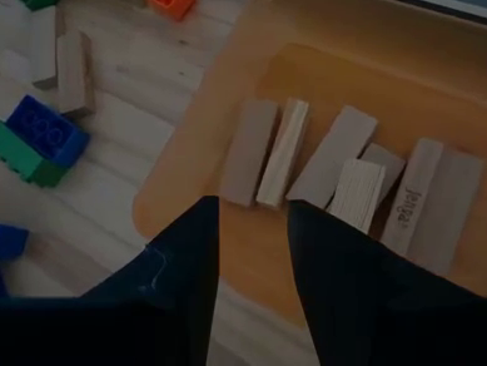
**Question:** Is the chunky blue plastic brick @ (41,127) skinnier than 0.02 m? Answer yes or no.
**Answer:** no

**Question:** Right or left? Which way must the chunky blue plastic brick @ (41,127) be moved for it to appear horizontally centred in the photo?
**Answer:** right

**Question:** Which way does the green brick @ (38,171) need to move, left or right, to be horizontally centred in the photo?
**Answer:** right

